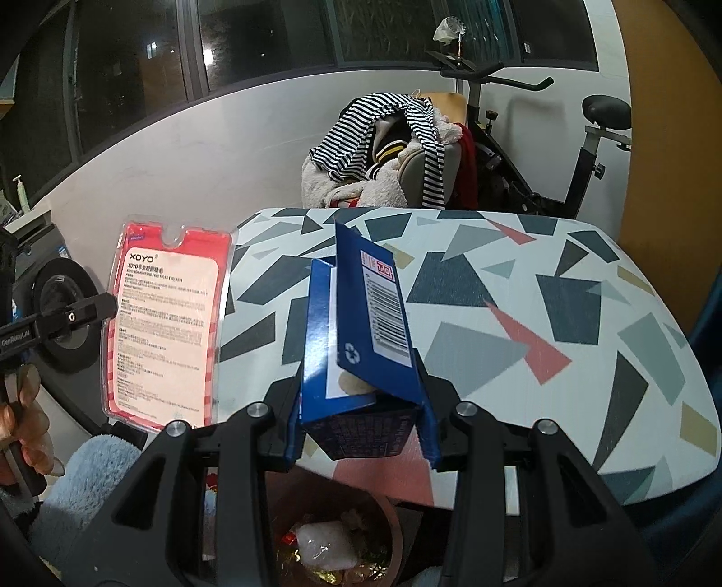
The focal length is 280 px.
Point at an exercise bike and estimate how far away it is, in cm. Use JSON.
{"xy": [512, 188], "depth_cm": 79.9}
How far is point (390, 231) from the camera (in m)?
0.54
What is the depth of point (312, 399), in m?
0.08
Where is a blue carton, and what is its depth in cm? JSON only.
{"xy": [364, 400], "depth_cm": 7.8}
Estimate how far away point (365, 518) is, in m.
0.41
